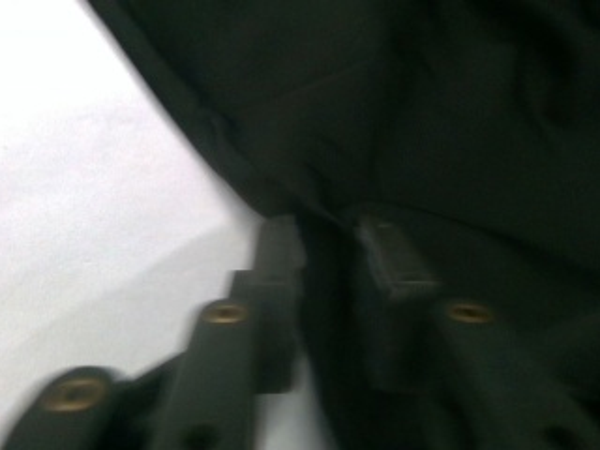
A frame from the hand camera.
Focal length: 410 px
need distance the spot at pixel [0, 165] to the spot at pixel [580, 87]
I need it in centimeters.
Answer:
20.6
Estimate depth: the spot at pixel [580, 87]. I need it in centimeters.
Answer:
16.5
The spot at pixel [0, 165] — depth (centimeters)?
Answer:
11.0
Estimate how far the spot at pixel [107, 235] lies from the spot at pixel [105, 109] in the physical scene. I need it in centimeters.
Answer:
4.4
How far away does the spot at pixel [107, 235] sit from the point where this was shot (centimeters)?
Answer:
10.9
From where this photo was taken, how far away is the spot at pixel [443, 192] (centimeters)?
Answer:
12.1
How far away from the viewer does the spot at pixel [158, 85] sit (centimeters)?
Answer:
12.0
